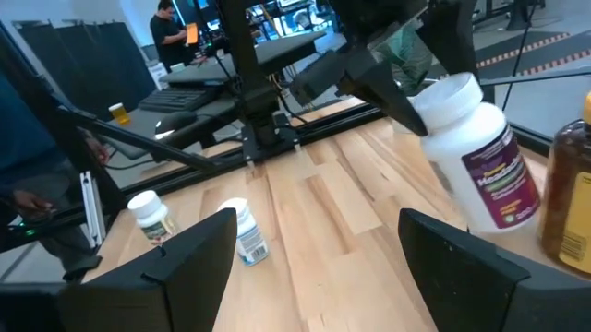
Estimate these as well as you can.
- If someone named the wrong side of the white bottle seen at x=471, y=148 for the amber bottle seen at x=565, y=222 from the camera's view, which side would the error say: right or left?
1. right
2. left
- 2
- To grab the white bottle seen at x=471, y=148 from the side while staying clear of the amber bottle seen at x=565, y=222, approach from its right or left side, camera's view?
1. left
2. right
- 1
